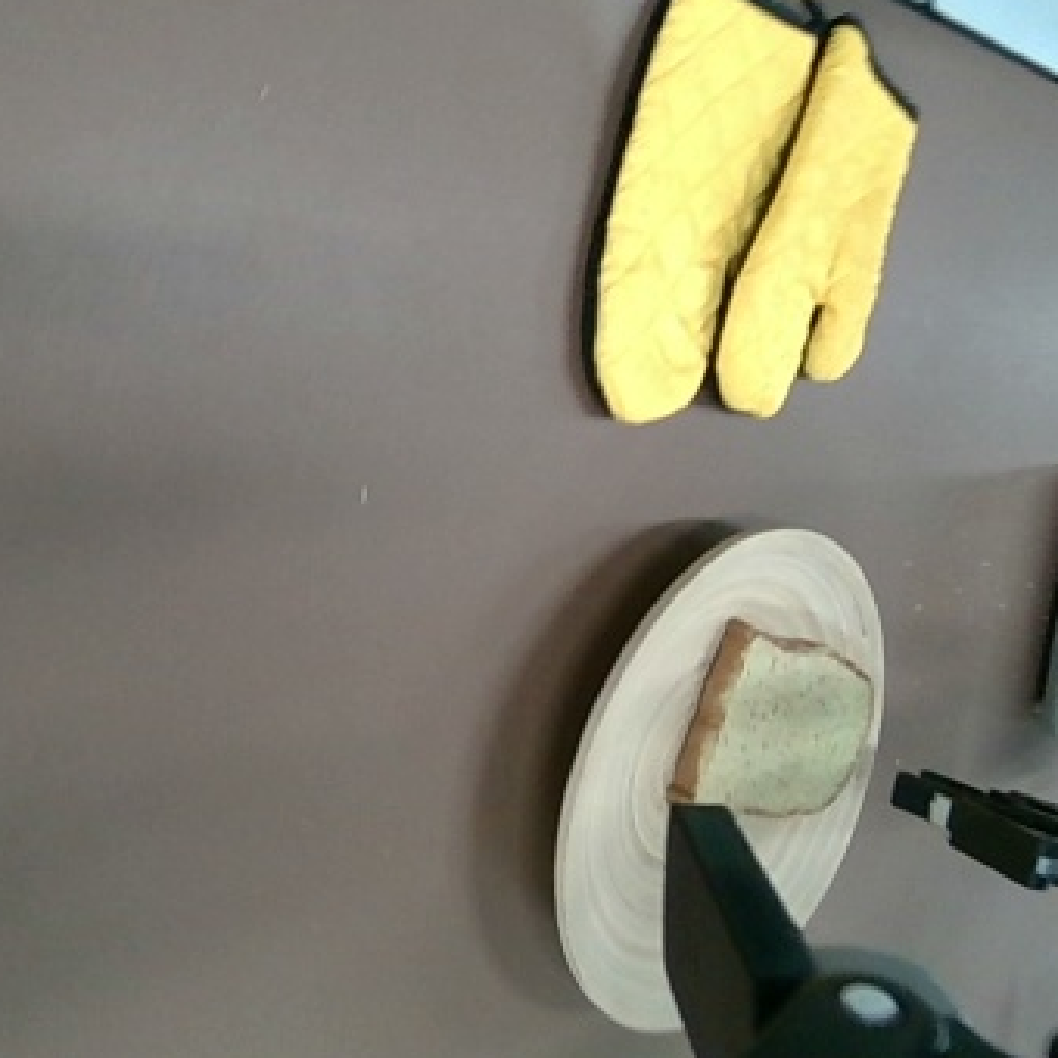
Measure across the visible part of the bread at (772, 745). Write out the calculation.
True size ≈ 10.8 cm
Endpoints: (750, 812), (807, 641)
Size in pixels = √((807 - 750)² + (812 - 641)²) = 180 px
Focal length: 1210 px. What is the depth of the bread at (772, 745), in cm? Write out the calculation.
Depth = focal length × true size / size in pixels = 1210 × 10.8 / 180 = 72.6 cm
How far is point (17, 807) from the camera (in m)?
0.461
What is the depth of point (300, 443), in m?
0.518
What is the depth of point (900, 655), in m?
0.879
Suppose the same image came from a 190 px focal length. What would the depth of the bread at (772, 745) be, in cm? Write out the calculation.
Depth = focal length × true size / size in pixels = 190 × 10.8 / 180 = 11.4 cm
